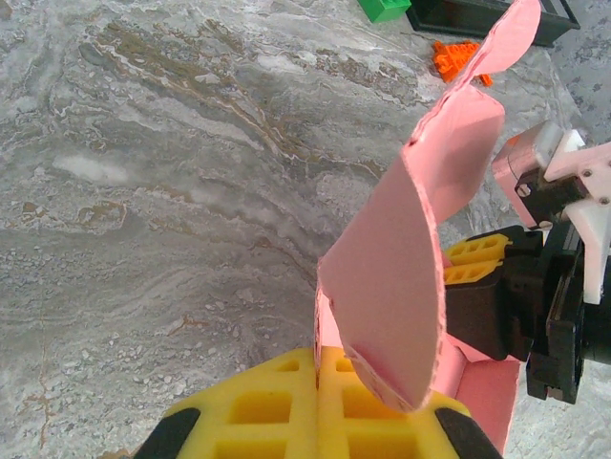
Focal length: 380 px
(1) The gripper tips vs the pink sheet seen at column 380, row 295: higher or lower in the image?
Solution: lower
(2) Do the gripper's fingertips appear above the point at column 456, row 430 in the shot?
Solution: yes
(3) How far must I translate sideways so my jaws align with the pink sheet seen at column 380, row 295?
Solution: 1.1 cm right
